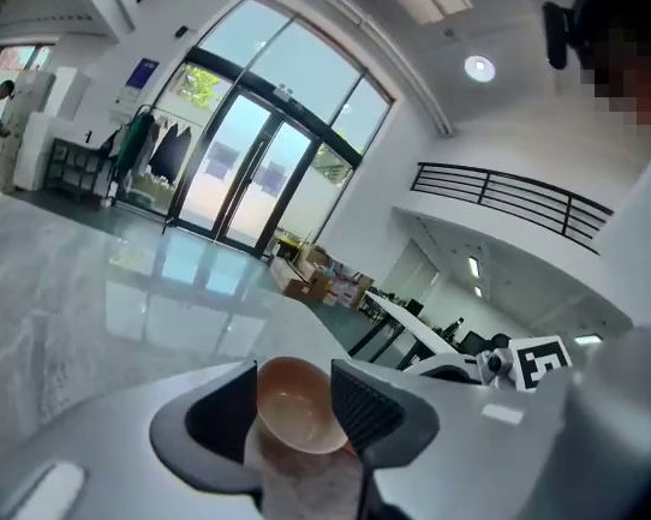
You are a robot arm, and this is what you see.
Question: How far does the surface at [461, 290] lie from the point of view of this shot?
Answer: 6077 millimetres

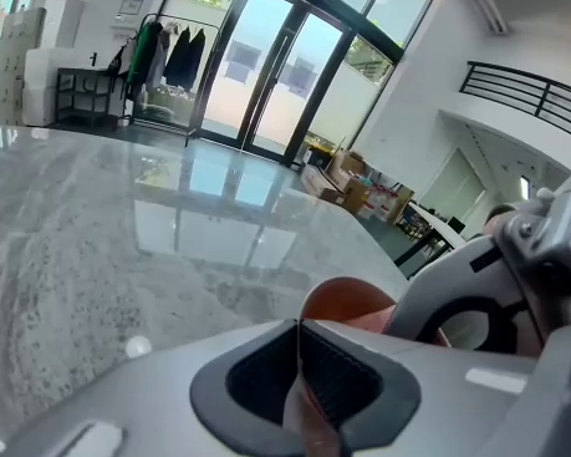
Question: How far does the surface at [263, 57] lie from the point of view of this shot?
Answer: 2087 millimetres

